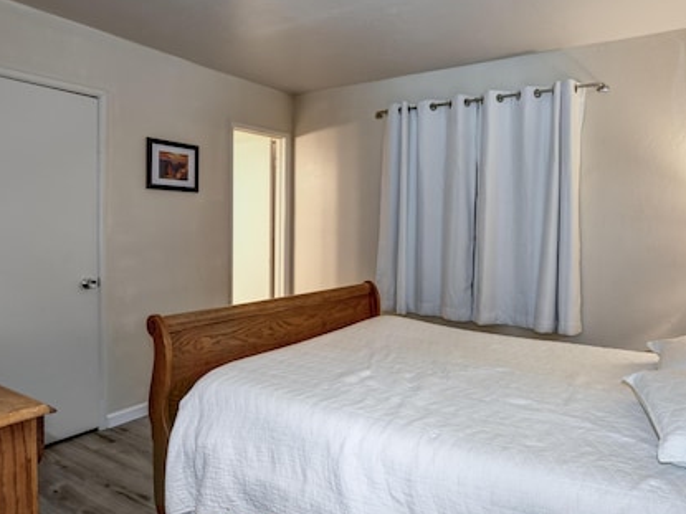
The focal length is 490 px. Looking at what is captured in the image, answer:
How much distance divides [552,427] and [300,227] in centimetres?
310

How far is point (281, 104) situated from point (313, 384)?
299 cm

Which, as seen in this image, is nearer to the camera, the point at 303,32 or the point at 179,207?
the point at 303,32

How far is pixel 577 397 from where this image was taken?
1.68 meters

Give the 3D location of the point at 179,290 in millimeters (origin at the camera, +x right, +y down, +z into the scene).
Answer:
(-1144, 222, 3457)

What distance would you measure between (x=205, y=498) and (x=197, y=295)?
2.00 m

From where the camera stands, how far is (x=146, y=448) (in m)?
2.87

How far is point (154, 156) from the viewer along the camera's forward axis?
3.19 meters

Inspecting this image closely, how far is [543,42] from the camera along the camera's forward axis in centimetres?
285

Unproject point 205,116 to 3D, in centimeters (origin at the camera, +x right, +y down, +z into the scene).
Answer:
(-101, -104, 353)

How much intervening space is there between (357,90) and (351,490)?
125 inches

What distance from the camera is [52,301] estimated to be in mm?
2802

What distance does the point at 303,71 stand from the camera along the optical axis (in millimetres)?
3561

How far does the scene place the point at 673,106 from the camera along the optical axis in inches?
105

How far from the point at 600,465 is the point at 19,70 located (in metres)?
3.09

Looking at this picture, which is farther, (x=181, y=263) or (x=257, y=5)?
(x=181, y=263)

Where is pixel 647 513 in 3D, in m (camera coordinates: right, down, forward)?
(0.68, 0.57, 1.11)

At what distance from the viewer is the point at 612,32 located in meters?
2.67

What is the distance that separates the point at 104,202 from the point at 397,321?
1.90 metres

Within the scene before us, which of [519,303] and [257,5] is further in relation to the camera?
[519,303]

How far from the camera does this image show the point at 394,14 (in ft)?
8.16

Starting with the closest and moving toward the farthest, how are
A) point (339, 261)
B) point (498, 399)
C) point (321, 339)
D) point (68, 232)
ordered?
point (498, 399), point (321, 339), point (68, 232), point (339, 261)

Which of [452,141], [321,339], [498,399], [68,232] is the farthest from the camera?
[452,141]
